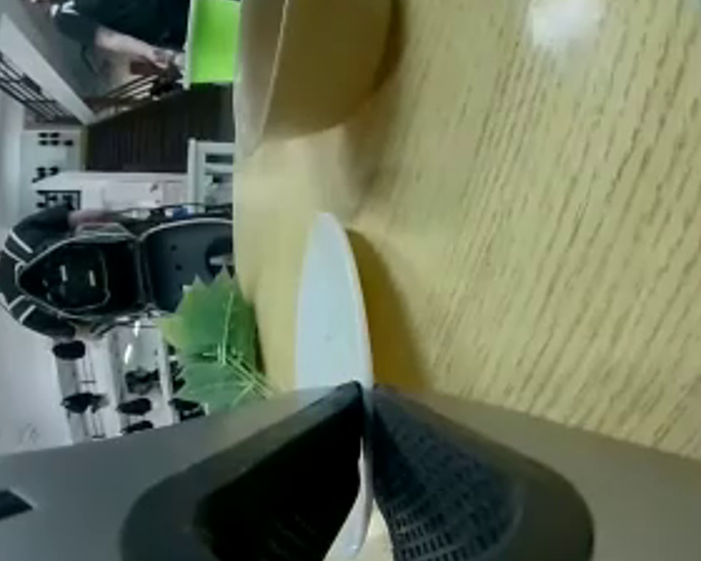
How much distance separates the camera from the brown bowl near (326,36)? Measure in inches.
~3.9 inches.

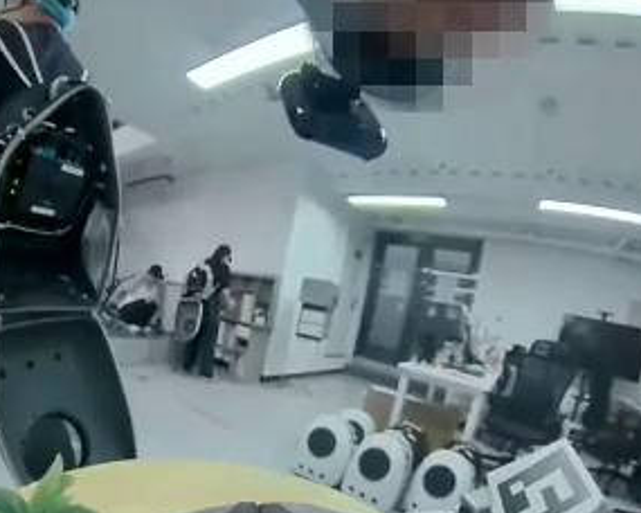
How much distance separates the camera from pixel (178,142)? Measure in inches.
~162.4 inches.

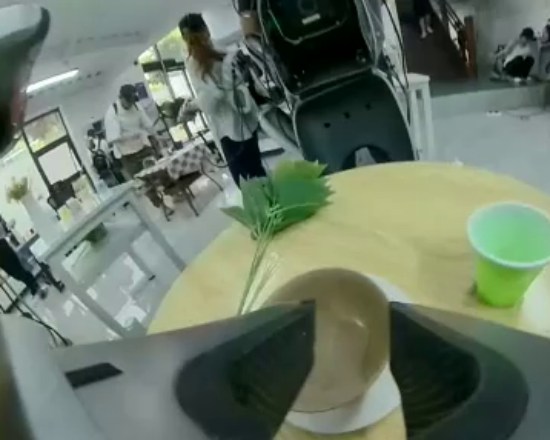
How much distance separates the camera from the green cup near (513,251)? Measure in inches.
~5.1 inches.

